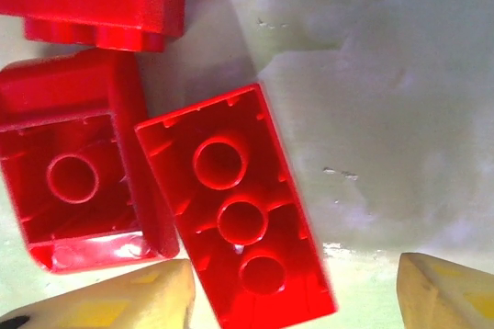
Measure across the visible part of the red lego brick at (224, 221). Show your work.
Real size ≈ 3.2 cm
Endpoints: (181, 237), (298, 196)
Apparent size = √((298 − 181)² + (237 − 196)²) = 124 px
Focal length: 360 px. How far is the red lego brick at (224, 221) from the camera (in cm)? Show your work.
Depth = focal length × real size / apparent size = 360 × 3.2 / 124 = 9.3 cm
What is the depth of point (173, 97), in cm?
10.6
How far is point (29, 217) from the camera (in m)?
0.090
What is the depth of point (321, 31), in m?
0.103
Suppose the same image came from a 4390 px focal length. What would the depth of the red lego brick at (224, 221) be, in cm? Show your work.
Depth = focal length × real size / apparent size = 4390 × 3.2 / 124 = 113.3 cm
